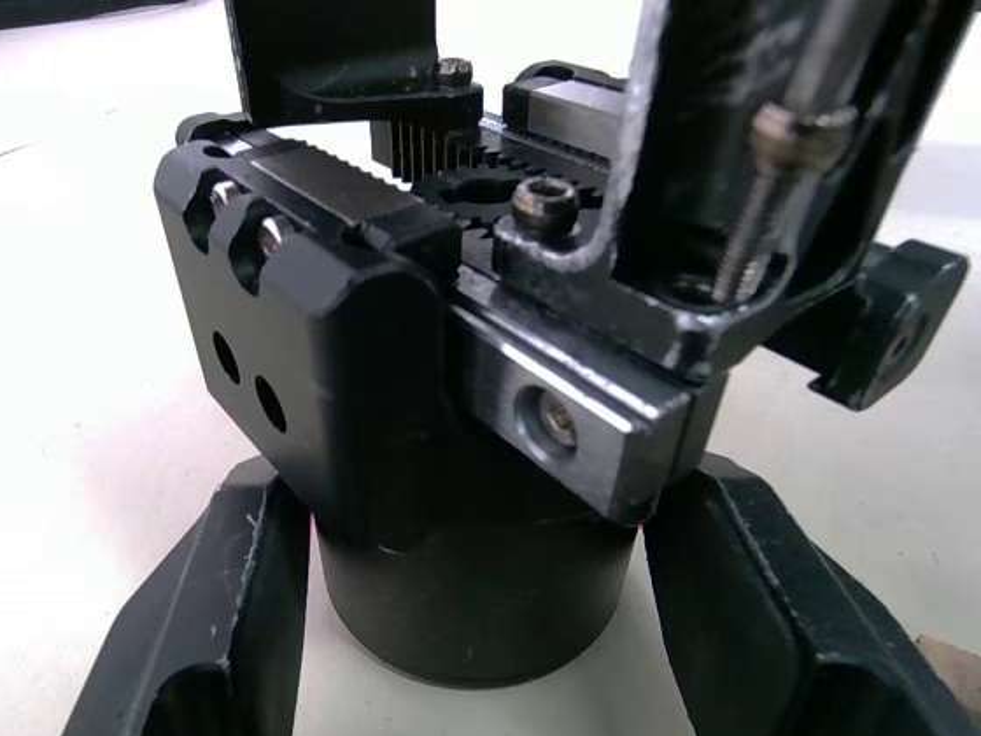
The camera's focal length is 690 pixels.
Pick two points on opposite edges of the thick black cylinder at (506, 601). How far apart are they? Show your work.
True size ≈ 3.9 cm
Edge pixels: (340, 616), (621, 592)
Size in pixels = √((621 − 340)² + (616 − 592)²) = 282 px
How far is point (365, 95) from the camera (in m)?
0.08
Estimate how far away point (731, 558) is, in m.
0.07
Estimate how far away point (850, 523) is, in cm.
11.1
